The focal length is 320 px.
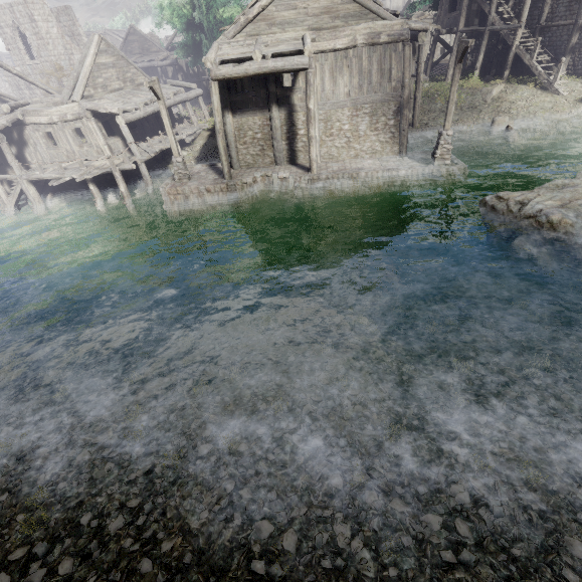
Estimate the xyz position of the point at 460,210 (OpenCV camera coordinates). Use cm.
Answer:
(752, -354, 1419)

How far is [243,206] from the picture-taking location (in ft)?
58.8

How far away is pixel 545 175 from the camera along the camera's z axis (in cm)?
1558

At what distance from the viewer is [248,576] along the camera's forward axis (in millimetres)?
4143

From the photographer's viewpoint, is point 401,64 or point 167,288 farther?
point 401,64

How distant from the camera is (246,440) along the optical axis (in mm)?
6142

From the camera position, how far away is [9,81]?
37.5m

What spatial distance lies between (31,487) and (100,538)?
2.04 metres

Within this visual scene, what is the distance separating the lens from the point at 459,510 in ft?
14.9

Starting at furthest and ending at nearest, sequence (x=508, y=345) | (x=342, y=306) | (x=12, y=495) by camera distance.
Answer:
(x=342, y=306), (x=508, y=345), (x=12, y=495)

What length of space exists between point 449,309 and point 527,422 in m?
3.83

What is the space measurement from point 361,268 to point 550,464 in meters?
7.63

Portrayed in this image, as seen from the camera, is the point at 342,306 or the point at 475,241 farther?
the point at 475,241

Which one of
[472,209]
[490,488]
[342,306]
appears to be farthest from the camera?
[472,209]

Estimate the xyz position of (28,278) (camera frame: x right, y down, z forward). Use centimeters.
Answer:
(-1177, -53, 1467)

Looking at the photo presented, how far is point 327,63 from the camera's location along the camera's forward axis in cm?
1643

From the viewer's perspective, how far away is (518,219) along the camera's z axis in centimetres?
1063

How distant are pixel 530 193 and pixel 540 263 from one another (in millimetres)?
2944

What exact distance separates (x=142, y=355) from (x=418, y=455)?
7.43 meters

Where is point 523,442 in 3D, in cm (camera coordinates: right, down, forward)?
(401, 263, 542)

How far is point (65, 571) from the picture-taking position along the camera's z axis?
4462 mm

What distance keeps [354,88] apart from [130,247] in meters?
14.0

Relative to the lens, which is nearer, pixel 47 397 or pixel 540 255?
pixel 47 397
